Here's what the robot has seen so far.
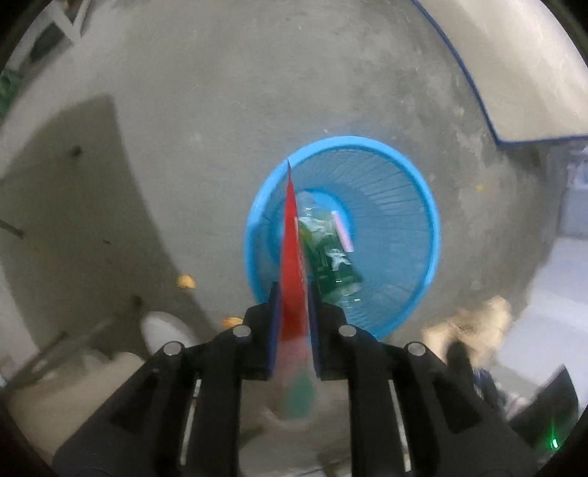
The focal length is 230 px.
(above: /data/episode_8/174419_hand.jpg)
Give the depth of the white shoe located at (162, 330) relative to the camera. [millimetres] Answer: ~345 mm
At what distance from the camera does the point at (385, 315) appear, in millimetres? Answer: ~289 mm
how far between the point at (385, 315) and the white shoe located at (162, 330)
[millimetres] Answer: ~391 mm
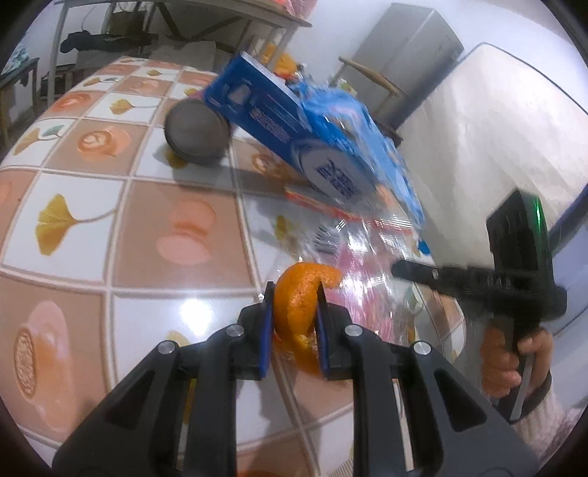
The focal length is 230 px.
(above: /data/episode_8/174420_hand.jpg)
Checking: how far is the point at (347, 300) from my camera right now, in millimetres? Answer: ~165 mm
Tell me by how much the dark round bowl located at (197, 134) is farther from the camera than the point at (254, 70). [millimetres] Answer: ~45 mm
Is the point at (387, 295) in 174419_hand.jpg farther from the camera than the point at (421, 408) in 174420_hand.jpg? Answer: Yes
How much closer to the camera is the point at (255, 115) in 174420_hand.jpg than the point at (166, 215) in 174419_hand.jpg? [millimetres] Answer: 210 mm
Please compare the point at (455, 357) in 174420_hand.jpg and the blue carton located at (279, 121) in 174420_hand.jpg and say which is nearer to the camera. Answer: The blue carton located at (279, 121) in 174420_hand.jpg
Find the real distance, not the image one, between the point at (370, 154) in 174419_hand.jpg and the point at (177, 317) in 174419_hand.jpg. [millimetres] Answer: ~437 mm
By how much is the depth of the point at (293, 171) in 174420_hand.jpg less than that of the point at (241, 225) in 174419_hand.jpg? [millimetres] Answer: 137 mm
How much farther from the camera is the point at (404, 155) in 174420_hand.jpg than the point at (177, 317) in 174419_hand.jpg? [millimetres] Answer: 1232 mm
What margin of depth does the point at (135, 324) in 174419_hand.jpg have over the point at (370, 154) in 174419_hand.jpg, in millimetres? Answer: ~124 mm
